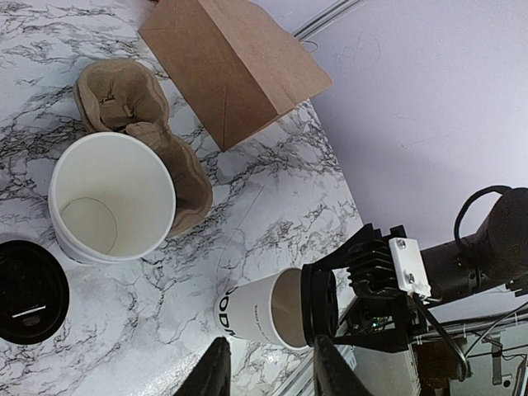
<question>Cutting the print down the middle and keeping only the right piece, would you still have most of the black lid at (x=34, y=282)?</question>
<answer>no</answer>
<question>If a printer prints this photo starting from its top edge, which of the cup or the black lid gets printed first?</question>
<answer>the cup</answer>
